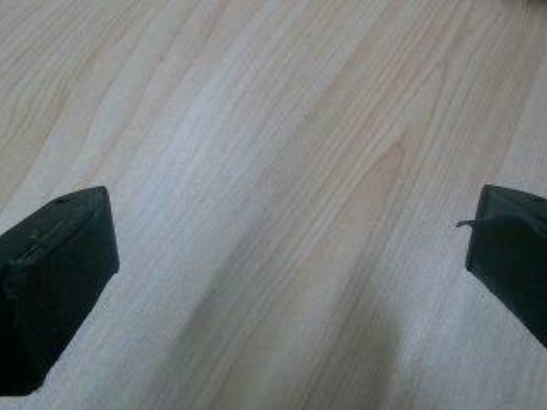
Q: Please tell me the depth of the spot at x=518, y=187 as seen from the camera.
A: ~15 centimeters
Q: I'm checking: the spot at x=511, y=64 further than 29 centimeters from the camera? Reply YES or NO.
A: NO
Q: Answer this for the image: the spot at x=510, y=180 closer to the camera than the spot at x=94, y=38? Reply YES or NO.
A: YES
